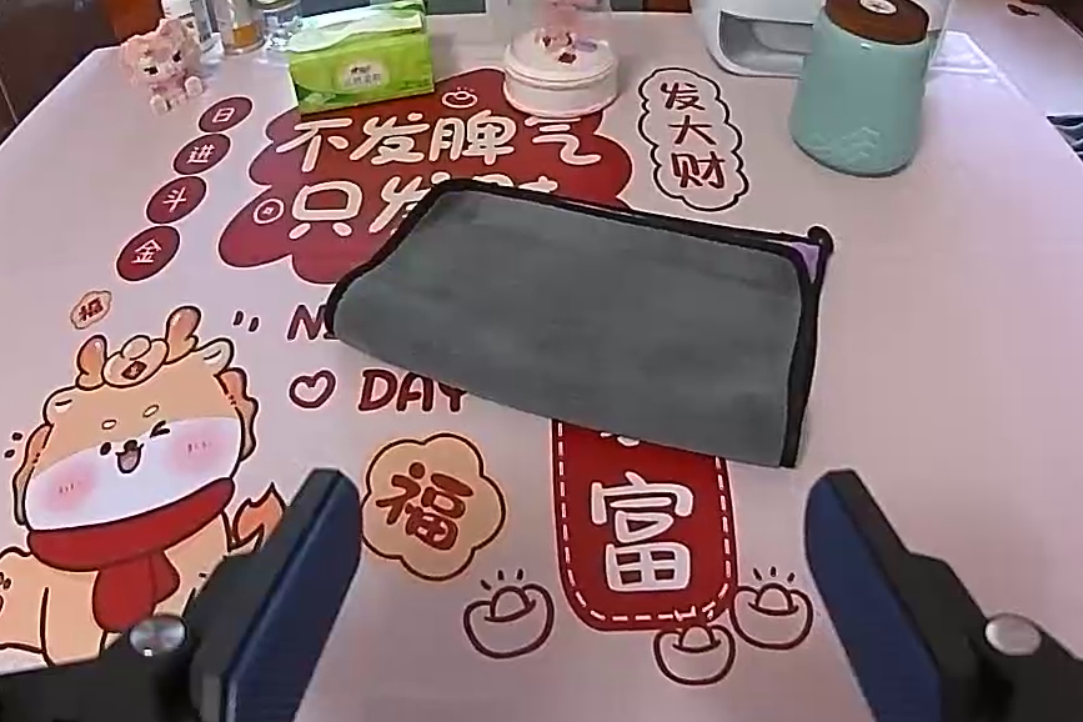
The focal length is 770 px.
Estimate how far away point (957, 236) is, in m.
0.558
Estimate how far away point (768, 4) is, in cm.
65.6
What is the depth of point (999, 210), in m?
0.582
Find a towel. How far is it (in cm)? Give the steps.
Position in the image: (582, 316)
Endpoints: (345, 277), (815, 351)
Size in pixels = √((815 - 345)² + (351 - 277)²) = 476 px
Real size ≈ 30.4 cm
Depth = focal length · real size / size in pixels = 770 · 30.4 / 476 = 49.2 cm
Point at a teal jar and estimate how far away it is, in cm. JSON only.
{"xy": [860, 94], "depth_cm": 56.1}
